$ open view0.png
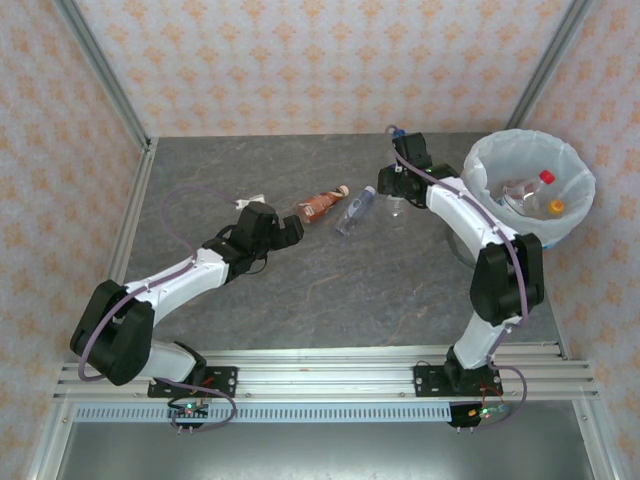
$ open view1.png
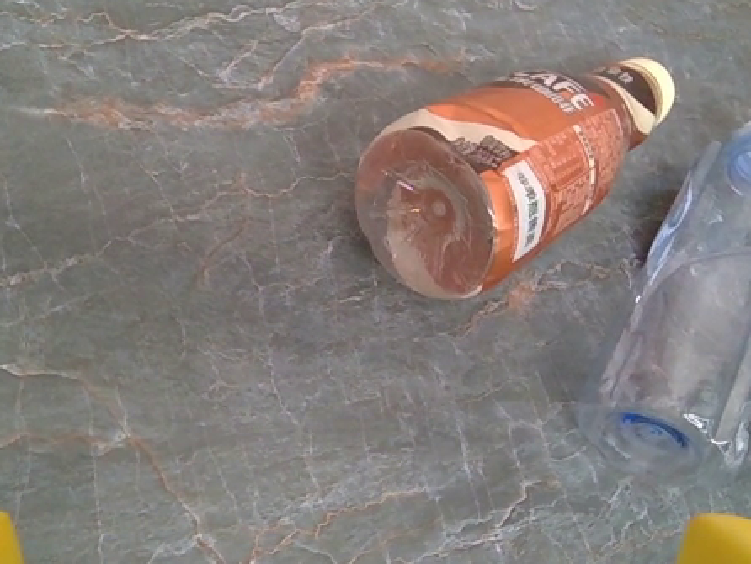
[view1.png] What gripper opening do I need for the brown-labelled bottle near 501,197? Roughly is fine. Approximately 2 in.
